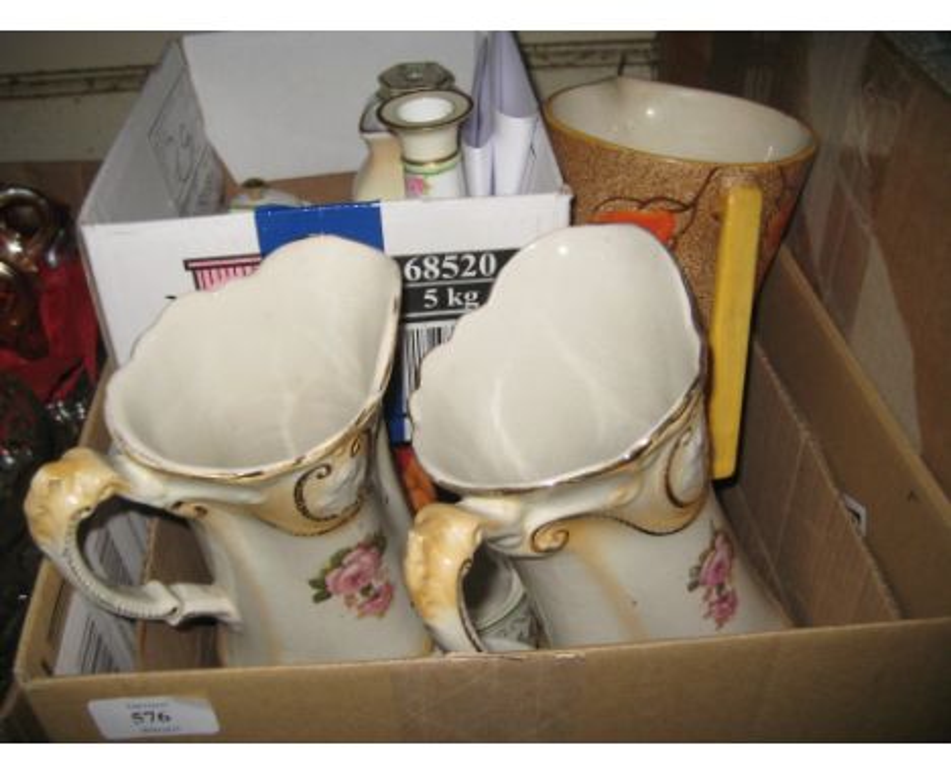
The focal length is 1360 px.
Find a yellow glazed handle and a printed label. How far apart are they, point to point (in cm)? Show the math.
Yellow glazed handle: pixel (732, 321), depth: about 61.3 cm
Printed label: pixel (153, 718), depth: about 57.2 cm
Gap in the image plane: about 30.3 cm
Depth gap = 61.3 - 57.2 = 4.1 cm
Distance = sqrt(gap in the image plane^2 + depth gap^2) = sqrt(30.3^2 + 4.1^2) = 30.6 cm
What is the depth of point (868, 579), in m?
0.646
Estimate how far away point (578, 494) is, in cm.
52.3
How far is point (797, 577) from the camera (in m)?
0.726
